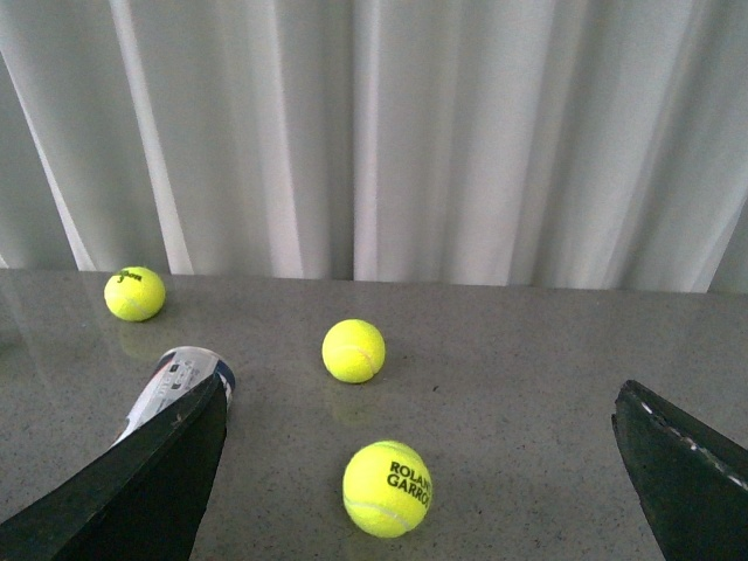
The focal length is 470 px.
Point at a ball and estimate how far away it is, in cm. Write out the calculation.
Location: (388, 491)
Endpoints: (366, 448), (407, 531)
Span in the image = sqrt((407 - 366)^2 + (531 - 448)^2) = 93 px
Actual span ≈ 6.4 cm
Distance from the camera = focal length * actual span / span in the image = 470 * 6.4 / 93 = 32.3 cm
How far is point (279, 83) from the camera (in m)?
0.541
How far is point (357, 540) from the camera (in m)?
0.351
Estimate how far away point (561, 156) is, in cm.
63.3
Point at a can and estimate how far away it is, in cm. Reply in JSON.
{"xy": [182, 367], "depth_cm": 41.5}
